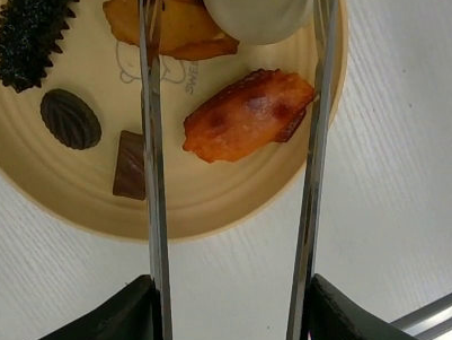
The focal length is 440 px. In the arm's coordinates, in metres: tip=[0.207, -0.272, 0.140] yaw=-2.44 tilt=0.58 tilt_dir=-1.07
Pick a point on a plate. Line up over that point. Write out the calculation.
Plate: pixel (210, 197)
Spot straight below the gripper: (206, 202)
Gap right in the picture ≈ 0.002 m
Gap up in the picture ≈ 0.002 m
Picture right, in the arm's axes = (cos(yaw), sin(yaw)) = (cos(-2.44), sin(-2.44)) = (-0.764, -0.645)
Picture up, in the arm's axes = (-sin(yaw), cos(yaw)) = (0.645, -0.764)
Move = gap right * picture right + gap up * picture up = 0.002 * (-0.764, -0.645) + 0.002 * (0.645, -0.764) = (0.000, -0.003) m
Target = tip + move = (0.207, -0.272) + (0.000, -0.003) = (0.207, -0.275) m
Length of the move = sqrt(0.000^2 + (-0.003)^2) = 0.003 m
Lined up before moving (within 0.02 m)? 0.003 < 0.02, so yes
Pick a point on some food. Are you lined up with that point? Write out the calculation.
Food: pixel (259, 110)
Spot straight below the gripper: (206, 202)
Gap right in the picture ≈ 0.029 m
Gap up in the picture ≈ 0.053 m
Picture right, in the arm's axes = (cos(yaw), sin(yaw)) = (cos(-2.44), sin(-2.44)) = (-0.764, -0.645)
Picture up, in the arm's axes = (-sin(yaw), cos(yaw)) = (0.645, -0.764)
Move = gap right * picture right + gap up * picture up = 0.029 * (-0.764, -0.645) + 0.053 * (0.645, -0.764) = (0.012, -0.059) m
Target = tip + move = (0.207, -0.272) + (0.012, -0.059) = (0.219, -0.331) m
Length of the move = sqrt(0.012^2 + (-0.059)^2) = 0.060 m
Lined up (within 0.02 m)? 0.060 >= 0.02, so no
